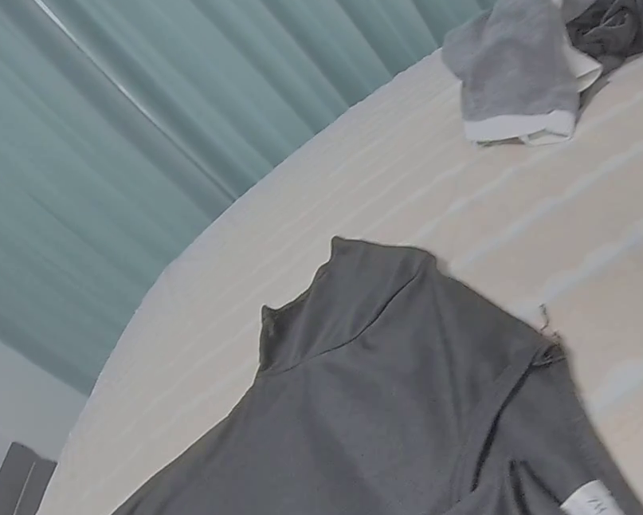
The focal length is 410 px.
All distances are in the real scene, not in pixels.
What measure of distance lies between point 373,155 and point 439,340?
18.76 inches

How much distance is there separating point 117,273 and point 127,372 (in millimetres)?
1309

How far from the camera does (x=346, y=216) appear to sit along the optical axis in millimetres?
527

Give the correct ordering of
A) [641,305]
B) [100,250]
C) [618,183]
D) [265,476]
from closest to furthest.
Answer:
[641,305], [618,183], [265,476], [100,250]

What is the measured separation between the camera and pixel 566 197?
257 millimetres

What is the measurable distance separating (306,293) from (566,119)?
29.1cm

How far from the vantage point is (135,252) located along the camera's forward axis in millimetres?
1990

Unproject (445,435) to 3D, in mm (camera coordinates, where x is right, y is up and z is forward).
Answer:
(57, -85, 180)

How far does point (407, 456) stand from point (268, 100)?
1612 millimetres

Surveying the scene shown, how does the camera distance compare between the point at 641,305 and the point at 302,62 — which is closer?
the point at 641,305

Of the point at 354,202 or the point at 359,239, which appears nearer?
the point at 359,239

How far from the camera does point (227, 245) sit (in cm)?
95.9

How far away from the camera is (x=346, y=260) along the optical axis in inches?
15.80

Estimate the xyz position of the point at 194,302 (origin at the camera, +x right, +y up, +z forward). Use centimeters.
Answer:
(-24.2, -7.7, 81.2)

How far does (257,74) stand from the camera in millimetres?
1580

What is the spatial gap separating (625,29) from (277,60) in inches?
54.09

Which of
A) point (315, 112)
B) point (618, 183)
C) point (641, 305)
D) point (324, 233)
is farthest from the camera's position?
point (315, 112)

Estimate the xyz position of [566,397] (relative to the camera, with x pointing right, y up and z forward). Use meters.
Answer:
(0.103, -0.057, 0.148)

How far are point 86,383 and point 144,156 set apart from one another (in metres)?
1.515

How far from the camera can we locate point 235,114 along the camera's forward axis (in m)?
1.658

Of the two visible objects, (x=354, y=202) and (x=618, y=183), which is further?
(x=354, y=202)

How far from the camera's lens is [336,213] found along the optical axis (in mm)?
564

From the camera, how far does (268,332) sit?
40.5 centimetres
